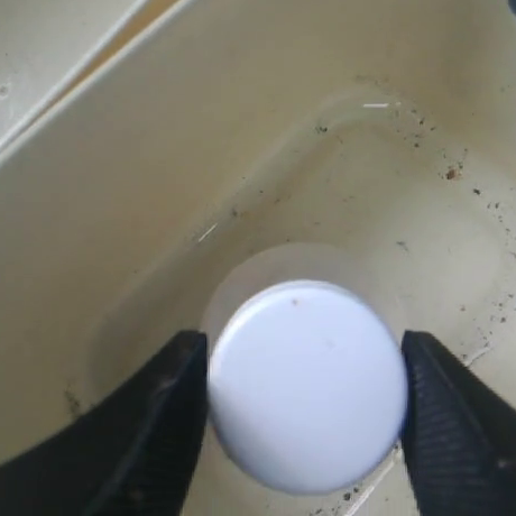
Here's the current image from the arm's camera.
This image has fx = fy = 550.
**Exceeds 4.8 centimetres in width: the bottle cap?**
no

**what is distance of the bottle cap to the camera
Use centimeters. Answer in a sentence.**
The camera sees the bottle cap at a depth of 10.2 centimetres.

